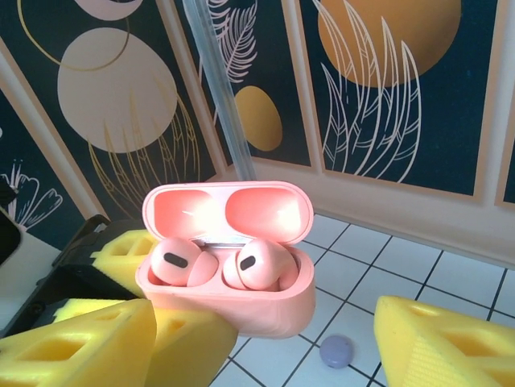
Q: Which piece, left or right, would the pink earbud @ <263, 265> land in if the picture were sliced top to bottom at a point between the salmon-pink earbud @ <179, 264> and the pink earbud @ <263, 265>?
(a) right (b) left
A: a
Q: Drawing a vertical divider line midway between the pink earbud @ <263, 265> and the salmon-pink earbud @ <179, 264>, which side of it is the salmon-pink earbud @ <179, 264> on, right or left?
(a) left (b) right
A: a
